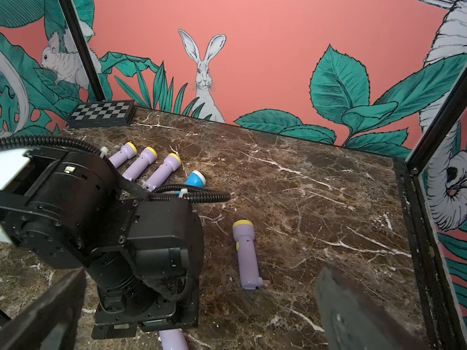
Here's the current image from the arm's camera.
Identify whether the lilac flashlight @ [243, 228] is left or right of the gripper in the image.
right
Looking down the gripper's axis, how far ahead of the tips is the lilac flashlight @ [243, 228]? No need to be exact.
31 centimeters
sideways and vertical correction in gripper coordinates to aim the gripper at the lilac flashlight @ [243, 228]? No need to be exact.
right 9 centimeters / down 27 centimeters
